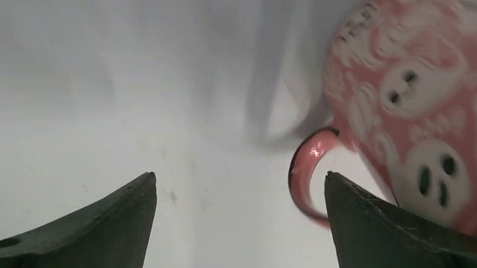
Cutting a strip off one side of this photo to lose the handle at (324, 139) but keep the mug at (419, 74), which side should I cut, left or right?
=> left
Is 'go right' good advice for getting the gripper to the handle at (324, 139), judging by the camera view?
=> yes
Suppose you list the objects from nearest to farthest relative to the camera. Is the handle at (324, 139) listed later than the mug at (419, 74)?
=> yes
